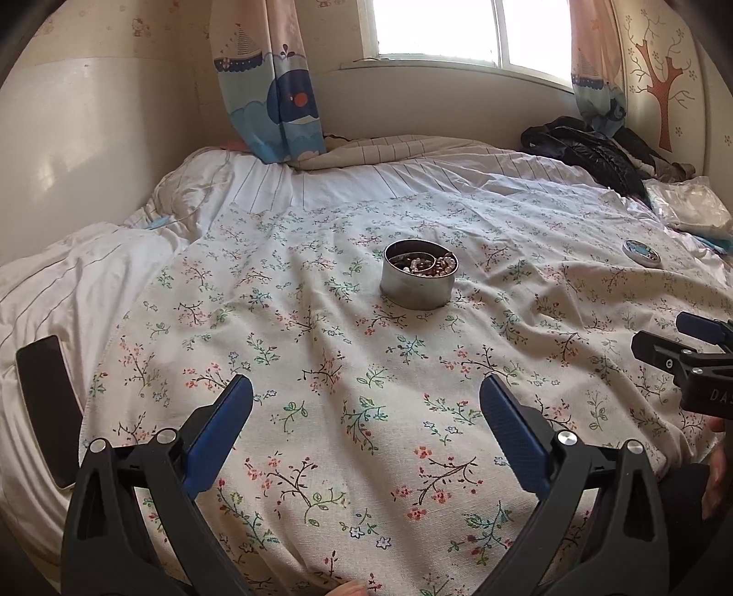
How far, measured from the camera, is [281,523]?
5.32 inches

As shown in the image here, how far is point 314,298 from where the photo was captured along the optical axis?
1.146ft

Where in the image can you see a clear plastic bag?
(692, 209)

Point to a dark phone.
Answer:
[48,408]

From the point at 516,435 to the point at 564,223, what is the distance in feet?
1.836

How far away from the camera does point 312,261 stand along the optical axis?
425 millimetres

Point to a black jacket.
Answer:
(591, 151)

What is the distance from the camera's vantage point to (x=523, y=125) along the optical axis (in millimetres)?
1003

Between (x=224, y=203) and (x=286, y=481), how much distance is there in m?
0.650

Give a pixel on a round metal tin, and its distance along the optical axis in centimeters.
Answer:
(419, 278), 32.2 centimeters

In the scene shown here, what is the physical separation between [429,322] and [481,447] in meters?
0.171

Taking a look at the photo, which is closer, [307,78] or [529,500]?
[529,500]

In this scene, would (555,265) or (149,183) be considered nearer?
(555,265)

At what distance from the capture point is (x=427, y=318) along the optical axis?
0.328 metres

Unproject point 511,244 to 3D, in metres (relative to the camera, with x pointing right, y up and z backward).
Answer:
(0.229, 0.085, -0.393)

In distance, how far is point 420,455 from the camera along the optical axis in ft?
0.550

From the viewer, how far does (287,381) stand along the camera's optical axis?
0.265 meters

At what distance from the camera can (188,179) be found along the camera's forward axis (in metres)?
0.649

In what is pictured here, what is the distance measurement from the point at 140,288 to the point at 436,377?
0.385 meters

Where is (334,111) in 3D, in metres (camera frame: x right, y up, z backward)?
(-0.121, 0.774, -0.982)

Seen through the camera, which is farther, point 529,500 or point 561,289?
point 561,289
